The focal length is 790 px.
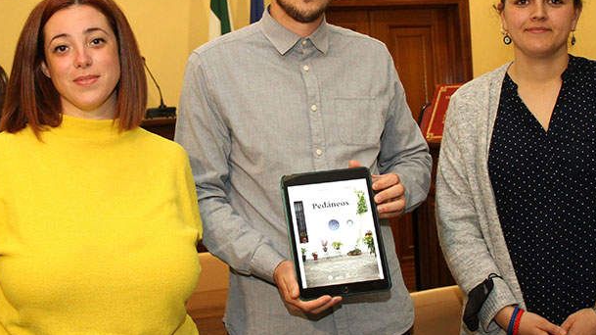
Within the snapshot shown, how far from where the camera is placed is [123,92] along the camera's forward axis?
151 cm

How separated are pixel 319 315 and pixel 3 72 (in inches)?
179

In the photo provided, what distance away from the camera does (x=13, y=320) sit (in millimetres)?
1368

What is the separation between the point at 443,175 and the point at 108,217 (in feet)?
2.68

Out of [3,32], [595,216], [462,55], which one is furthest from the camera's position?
[462,55]

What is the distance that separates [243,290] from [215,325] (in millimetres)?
454

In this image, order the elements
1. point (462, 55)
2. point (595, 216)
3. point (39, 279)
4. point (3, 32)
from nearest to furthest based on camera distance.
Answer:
point (39, 279)
point (595, 216)
point (3, 32)
point (462, 55)

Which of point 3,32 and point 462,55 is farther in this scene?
point 462,55

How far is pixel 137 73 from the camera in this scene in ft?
5.02

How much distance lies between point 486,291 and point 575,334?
0.64 ft

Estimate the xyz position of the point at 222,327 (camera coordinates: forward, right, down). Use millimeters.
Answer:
(2108, -201, 427)

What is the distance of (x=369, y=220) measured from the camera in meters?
1.57

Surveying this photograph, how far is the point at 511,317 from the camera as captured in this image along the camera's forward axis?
1672 millimetres

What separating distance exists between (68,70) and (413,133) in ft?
2.71

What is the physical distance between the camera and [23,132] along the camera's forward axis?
1.45 meters

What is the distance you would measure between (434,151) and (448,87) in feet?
2.03

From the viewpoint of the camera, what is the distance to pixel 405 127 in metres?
1.87

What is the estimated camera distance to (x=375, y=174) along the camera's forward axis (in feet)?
5.62

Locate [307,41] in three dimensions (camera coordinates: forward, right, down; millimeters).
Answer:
(1772, 22, -285)

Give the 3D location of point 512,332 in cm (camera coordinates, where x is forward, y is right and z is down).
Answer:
(168, 45, 35)

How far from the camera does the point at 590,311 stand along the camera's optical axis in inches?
64.9

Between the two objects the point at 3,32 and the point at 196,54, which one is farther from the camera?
the point at 3,32

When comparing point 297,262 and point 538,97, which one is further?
point 538,97
